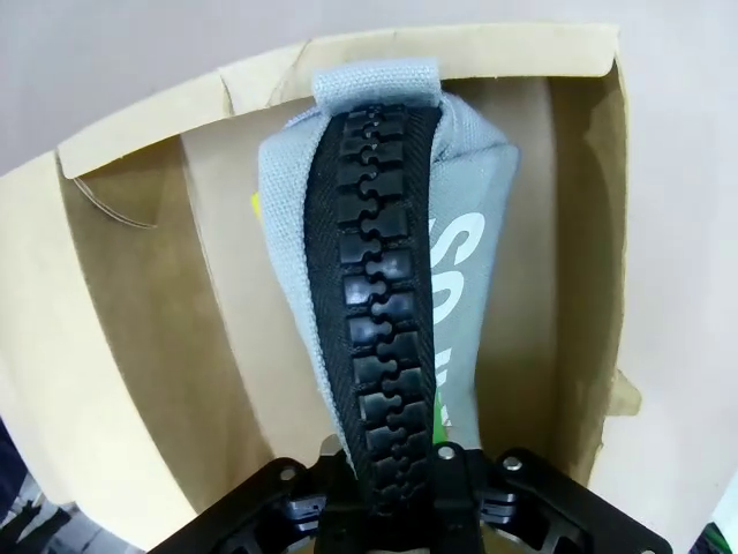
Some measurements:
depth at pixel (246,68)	10.0 centimeters.
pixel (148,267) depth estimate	16.8 centimeters.
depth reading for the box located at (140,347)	16.1 centimeters.
